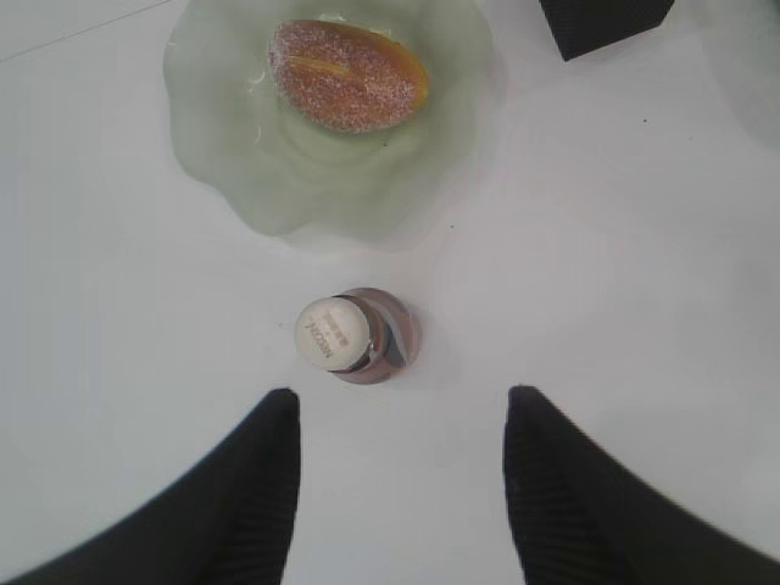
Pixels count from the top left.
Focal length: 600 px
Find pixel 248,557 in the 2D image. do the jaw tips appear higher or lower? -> higher
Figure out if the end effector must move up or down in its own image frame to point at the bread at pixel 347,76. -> up
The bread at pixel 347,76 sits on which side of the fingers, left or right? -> left
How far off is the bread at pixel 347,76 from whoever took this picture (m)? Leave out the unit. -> 0.382
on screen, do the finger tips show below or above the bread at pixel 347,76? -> below
